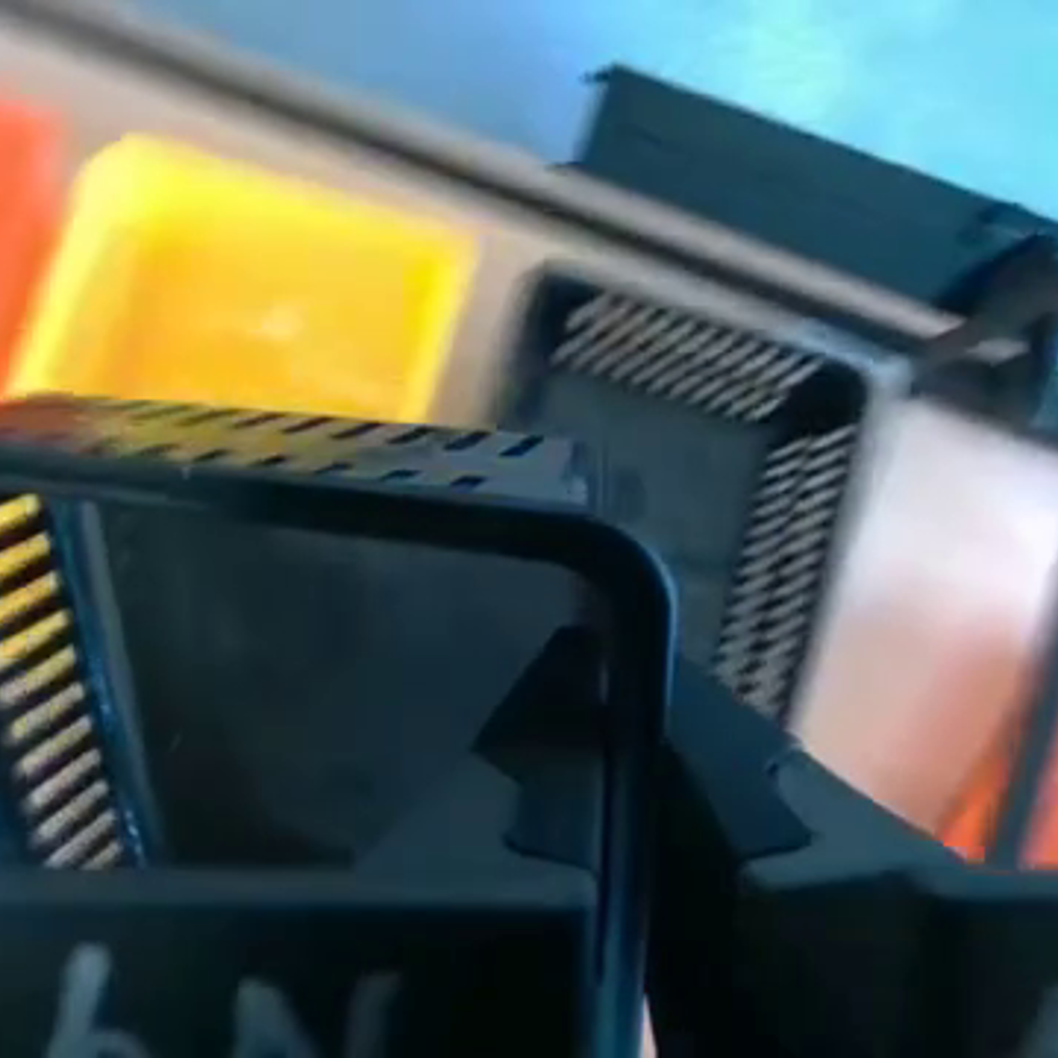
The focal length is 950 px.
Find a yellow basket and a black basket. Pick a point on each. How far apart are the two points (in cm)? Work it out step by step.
Yellow basket: at (251, 292), depth ≈ 33.1 cm
Black basket: at (721, 412), depth ≈ 33.7 cm
Gap in the image plane ≈ 17.1 cm
Depth gap = 33.7 - 33.1 = 0.6 cm
Distance = √(gap in the image plane² + depth gap²) = √(17.1² + 0.6²) = 17.1 cm
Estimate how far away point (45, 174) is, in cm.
30.3
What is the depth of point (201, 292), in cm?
32.9
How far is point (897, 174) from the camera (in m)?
0.769
